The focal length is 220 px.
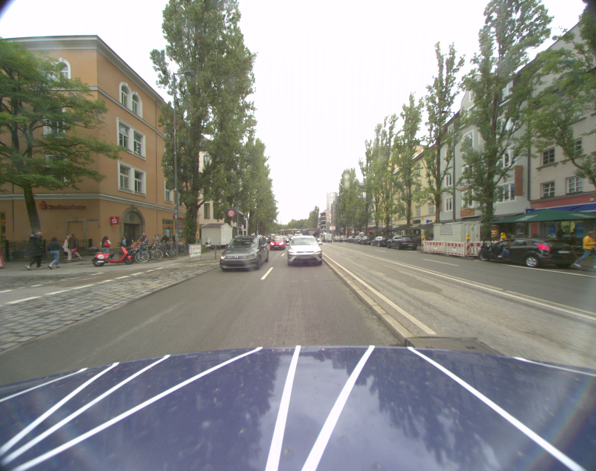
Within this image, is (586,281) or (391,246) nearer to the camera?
(586,281)

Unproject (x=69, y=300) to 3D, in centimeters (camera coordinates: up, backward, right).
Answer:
(-174, -584, -609)

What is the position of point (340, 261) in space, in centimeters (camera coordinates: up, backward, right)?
(-153, -1256, 246)

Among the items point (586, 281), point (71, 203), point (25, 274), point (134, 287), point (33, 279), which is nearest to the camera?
point (134, 287)

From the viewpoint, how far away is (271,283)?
7.81m

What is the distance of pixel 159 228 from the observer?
24.7 metres

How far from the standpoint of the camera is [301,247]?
39.4ft

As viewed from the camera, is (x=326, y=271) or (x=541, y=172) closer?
(x=326, y=271)

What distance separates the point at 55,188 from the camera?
15265 mm

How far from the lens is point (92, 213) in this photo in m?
17.4

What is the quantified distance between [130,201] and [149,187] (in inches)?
136

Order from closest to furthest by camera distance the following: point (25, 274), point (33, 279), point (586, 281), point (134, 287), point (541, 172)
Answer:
1. point (134, 287)
2. point (586, 281)
3. point (33, 279)
4. point (25, 274)
5. point (541, 172)

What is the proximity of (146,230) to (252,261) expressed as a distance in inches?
736

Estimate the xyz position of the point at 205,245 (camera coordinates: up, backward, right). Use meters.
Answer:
(-1.20, -25.22, -10.65)

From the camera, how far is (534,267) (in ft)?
33.7

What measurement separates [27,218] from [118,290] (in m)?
19.2

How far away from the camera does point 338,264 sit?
11.6 metres

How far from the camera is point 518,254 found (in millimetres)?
10980

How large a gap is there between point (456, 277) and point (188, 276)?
430 inches

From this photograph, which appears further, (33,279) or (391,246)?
(391,246)

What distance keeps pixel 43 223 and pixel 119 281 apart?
16391 mm

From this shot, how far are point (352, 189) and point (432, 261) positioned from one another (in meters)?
53.3

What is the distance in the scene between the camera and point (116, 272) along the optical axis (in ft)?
34.2
